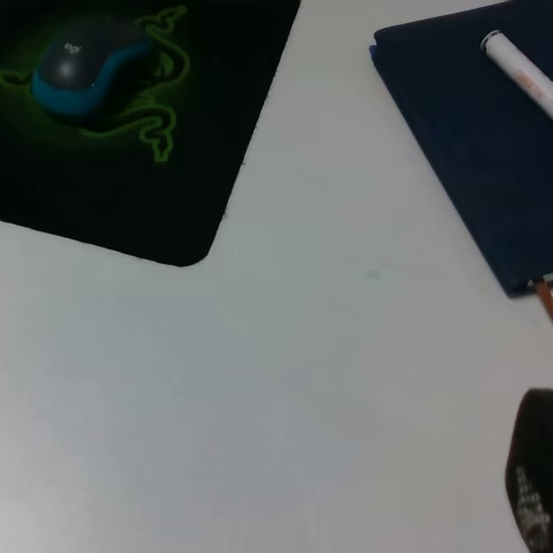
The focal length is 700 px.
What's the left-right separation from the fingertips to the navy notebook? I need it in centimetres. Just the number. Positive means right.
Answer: 18.0
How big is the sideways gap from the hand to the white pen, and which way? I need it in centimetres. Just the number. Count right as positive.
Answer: 20.5
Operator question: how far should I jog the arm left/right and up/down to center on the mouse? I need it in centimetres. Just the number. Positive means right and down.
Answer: (-7.3, -2.4)
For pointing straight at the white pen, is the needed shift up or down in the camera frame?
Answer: up
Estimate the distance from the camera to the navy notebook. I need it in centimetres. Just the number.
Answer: 43.3
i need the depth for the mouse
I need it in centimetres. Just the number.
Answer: 44.9
